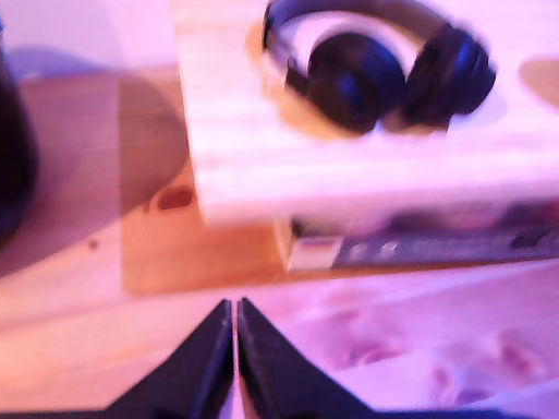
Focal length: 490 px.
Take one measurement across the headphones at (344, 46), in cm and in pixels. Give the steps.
Real size ≈ 18.9 cm
Edges: (266, 7), (474, 111)
Size in pixels = √((474 − 266)² + (111 − 7)²) = 233 px
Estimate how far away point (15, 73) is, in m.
0.608
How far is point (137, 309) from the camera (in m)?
0.421
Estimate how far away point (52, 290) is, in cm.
42.8
